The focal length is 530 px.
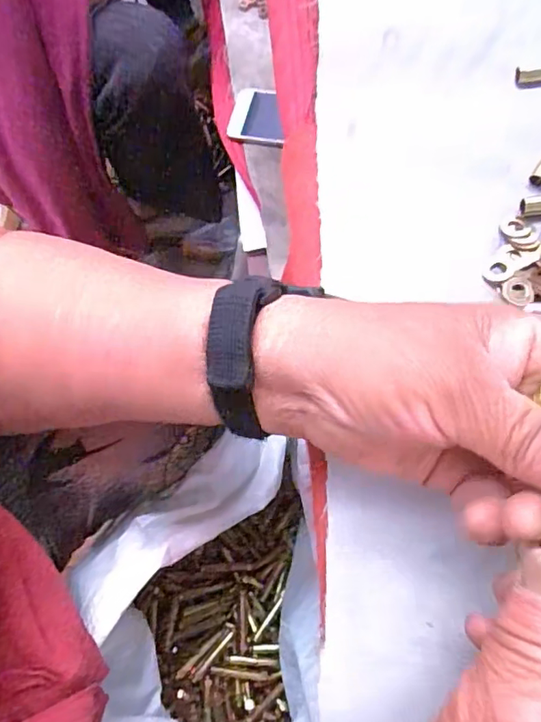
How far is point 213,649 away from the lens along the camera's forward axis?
0.493 m

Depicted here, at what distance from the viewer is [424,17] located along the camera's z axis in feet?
1.112

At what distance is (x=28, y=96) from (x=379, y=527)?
2.568 feet

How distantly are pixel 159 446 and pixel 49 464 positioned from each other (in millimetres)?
66

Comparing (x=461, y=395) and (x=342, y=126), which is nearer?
(x=461, y=395)

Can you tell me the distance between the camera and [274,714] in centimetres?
48.7

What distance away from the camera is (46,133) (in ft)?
2.627

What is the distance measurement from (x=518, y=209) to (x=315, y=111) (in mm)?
134

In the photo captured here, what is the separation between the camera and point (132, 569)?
1.115 ft

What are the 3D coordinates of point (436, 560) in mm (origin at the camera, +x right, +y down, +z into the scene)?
(76, 92, 235)

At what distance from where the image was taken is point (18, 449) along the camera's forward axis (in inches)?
12.40

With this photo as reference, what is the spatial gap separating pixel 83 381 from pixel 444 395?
0.166 meters

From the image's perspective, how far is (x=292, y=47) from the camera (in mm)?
360

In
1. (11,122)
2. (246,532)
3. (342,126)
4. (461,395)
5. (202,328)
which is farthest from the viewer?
(11,122)

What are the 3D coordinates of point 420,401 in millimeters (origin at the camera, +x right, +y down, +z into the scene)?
(49, 13, 169)

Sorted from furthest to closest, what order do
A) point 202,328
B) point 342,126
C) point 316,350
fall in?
point 342,126
point 202,328
point 316,350

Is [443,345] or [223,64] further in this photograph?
[223,64]

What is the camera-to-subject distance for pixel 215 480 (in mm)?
405

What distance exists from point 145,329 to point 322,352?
0.088 m

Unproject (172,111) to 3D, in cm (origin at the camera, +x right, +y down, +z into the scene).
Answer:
(-13.2, -33.3, 73.6)

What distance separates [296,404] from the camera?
205 mm

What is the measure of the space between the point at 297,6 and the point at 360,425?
31.3 cm

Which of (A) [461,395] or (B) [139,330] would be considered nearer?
(A) [461,395]
